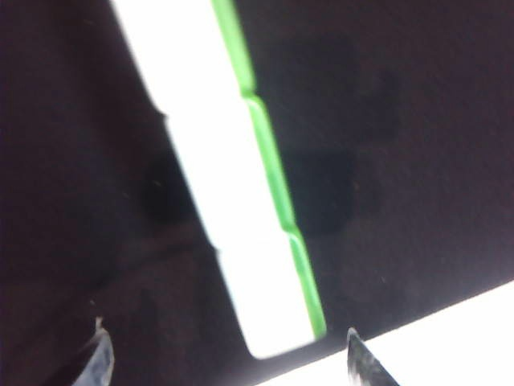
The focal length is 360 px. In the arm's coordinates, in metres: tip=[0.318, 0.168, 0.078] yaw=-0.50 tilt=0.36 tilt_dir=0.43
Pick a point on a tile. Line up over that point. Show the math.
Tile: pixel (277, 322)
Where the gripper would land: (215, 266)
Gap right in the image ≈ 0.012 m
Gap up in the image ≈ 0.005 m (measured parallel to the ground, though from here the point appears below the landing spot)
Image right, in the arm's axes = (cos(yaw), sin(yaw)) = (cos(-0.50), sin(-0.50)) = (0.878, -0.479)
Image up, in the arm's axes = (-sin(yaw), cos(yaw)) = (0.479, 0.878)
Move = gap right · image right + gap up · image up = 0.012 · (0.878, -0.479) + 0.005 · (0.479, 0.878) = (0.013, -0.001) m
New position = tip + move = (0.318, 0.168) + (0.013, -0.001) = (0.331, 0.167) m
Distance to move = √(0.013² + (-0.001)²) = 0.013 m
Already lined up (within 0.02 m)? 0.013 < 0.02, so yes
